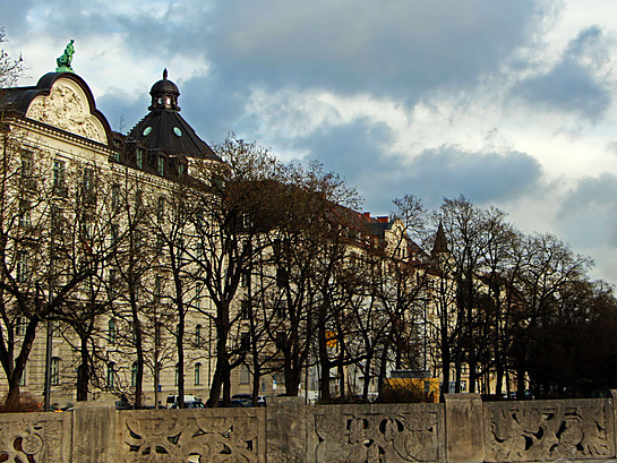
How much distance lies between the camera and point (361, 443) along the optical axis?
16.0 m

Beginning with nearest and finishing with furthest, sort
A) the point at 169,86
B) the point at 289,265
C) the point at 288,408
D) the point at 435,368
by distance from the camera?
the point at 288,408 → the point at 289,265 → the point at 435,368 → the point at 169,86

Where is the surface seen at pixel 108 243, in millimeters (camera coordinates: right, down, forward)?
(-11251, 701, 46381)

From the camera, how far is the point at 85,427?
48.6ft

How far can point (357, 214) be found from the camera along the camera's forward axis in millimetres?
39330

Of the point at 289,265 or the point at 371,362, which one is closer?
the point at 289,265

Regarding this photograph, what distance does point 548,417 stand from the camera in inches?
665

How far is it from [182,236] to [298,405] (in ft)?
65.3

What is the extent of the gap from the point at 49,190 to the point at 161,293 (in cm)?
750

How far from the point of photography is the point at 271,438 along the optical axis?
51.6 ft

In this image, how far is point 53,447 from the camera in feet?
48.5

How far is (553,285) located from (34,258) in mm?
35725

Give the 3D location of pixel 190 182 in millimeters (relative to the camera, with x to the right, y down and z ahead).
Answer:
(-4713, -1948, 33056)

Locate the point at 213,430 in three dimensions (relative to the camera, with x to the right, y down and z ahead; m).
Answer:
(-1.79, 3.75, 15.51)

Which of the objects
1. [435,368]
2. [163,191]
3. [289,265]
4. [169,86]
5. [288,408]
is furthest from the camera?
[169,86]

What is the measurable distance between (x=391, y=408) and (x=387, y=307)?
25.3 m

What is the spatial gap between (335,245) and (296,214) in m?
3.00

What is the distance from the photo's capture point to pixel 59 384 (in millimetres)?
44134

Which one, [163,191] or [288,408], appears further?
[163,191]

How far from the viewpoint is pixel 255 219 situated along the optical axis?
32868 millimetres

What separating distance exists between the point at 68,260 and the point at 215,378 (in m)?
7.13

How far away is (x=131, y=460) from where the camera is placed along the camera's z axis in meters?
15.1
